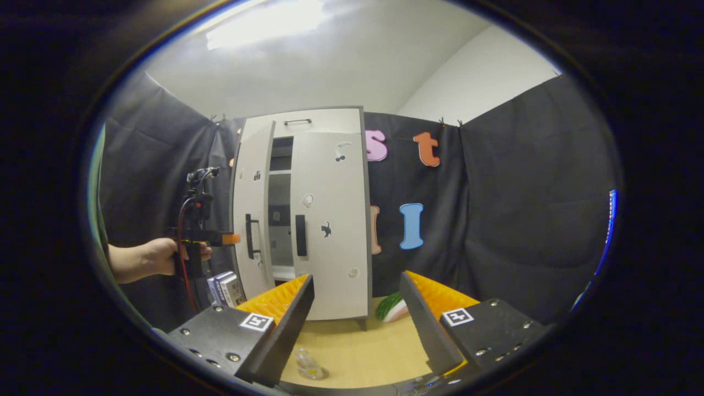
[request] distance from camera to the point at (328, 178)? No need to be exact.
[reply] 0.57 m
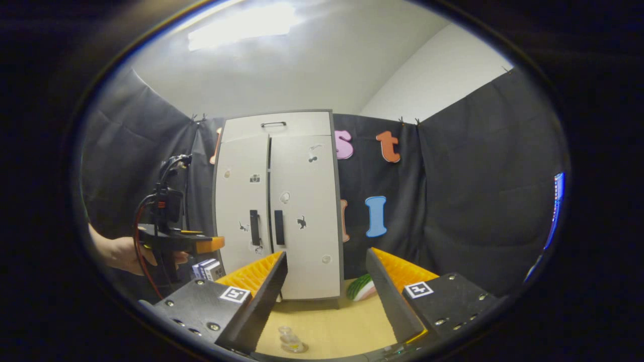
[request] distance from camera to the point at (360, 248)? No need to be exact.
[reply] 1.00 m
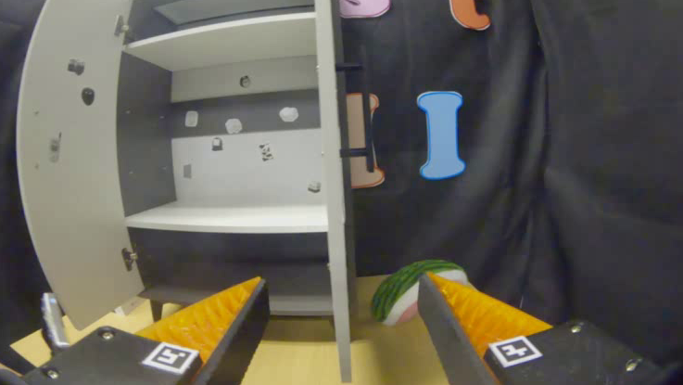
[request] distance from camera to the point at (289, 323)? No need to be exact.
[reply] 0.70 m
